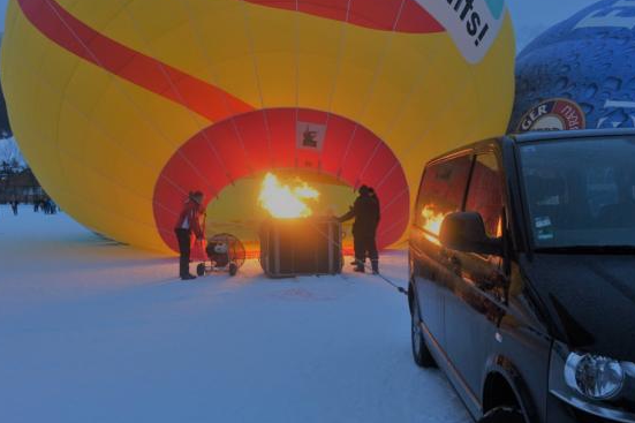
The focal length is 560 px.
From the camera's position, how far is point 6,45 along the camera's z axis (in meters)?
10.3

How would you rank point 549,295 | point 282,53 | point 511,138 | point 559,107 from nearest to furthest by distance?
point 549,295 → point 511,138 → point 282,53 → point 559,107

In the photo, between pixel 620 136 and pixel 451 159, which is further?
pixel 451 159

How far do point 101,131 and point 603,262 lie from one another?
8192 mm

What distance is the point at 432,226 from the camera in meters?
4.12

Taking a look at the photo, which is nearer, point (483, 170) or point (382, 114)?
point (483, 170)

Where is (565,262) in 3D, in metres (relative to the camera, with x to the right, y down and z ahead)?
(1.02, 0.21, 2.32)

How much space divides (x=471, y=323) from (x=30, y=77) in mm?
9074

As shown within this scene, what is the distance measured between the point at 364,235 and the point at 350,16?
11.4 ft

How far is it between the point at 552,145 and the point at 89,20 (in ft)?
24.6

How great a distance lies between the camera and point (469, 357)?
2941mm

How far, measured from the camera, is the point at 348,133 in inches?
368

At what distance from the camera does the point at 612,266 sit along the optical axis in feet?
7.45

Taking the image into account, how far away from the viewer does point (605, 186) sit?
109 inches

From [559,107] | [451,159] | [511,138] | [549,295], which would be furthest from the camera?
[559,107]

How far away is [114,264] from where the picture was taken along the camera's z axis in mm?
10707

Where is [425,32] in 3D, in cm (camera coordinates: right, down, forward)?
(166, -274, 861)

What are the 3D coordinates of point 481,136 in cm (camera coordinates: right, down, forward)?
(294, -134, 1009)

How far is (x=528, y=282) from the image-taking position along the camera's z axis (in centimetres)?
225

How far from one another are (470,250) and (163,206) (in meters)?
7.71

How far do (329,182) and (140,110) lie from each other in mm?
3475

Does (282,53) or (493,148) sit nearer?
(493,148)

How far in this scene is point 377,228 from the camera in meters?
10.1
